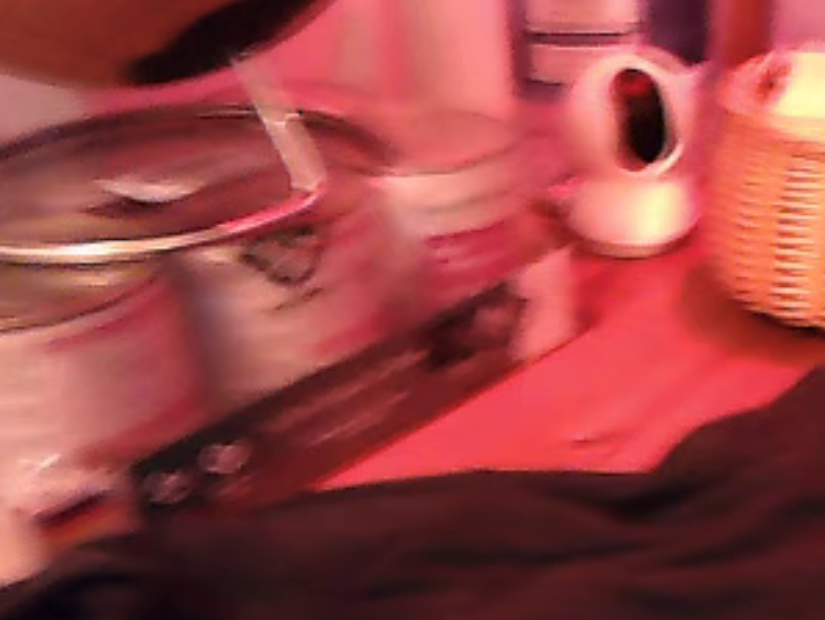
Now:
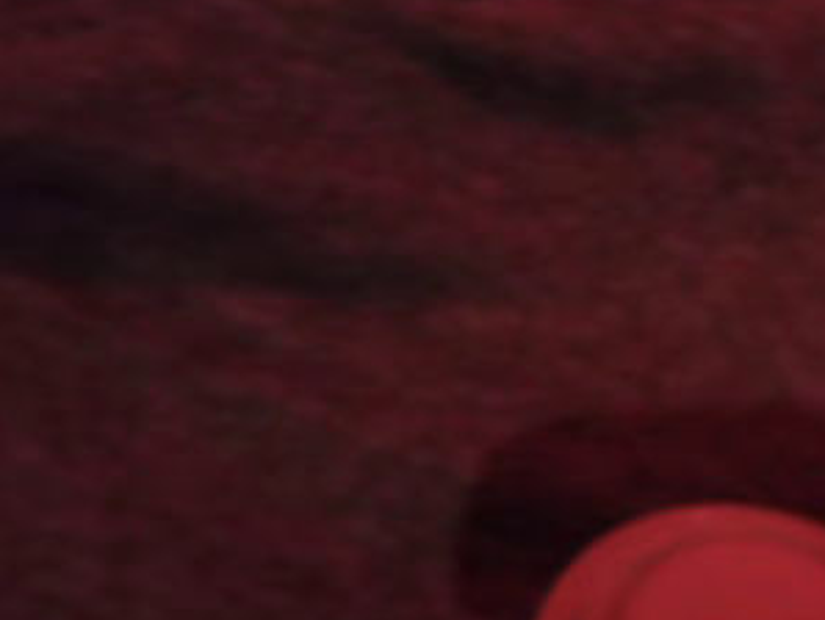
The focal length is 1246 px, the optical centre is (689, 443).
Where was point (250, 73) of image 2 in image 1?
[569, 613]
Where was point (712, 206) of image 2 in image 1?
out of view
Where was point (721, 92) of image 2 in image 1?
[748, 599]
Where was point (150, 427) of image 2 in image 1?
out of view
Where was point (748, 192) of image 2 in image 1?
out of view
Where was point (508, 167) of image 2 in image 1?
out of view
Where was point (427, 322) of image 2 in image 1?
out of view
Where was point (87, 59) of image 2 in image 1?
[512, 615]
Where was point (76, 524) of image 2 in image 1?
out of view
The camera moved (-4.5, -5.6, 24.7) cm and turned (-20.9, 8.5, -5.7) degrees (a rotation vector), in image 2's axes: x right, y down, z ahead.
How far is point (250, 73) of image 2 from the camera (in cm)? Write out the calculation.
Same point in image 1: (569, 613)
Lens distortion: small
With the camera's turn undone = (569, 613) rotated by (20.9, -8.5, 5.7) degrees = (379, 127)
Parallax in x = 379 − 250 = 129 px
Pixels from centre = 379 − 689 = -310 px
Depth = (focal length × move right − pixels from centre × move ahead) ÷ parallax = (1246 × (-4.5) − (-310) × 24.7) ÷ 129 = (-5607 − (-7657)) ÷ 129 = 2050 ÷ 129 = 15.9 cm
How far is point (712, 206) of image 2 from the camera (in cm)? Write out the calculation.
Same point in image 1: out of view, so can't triangulate
Depth by eye ≈ 17.2 cm
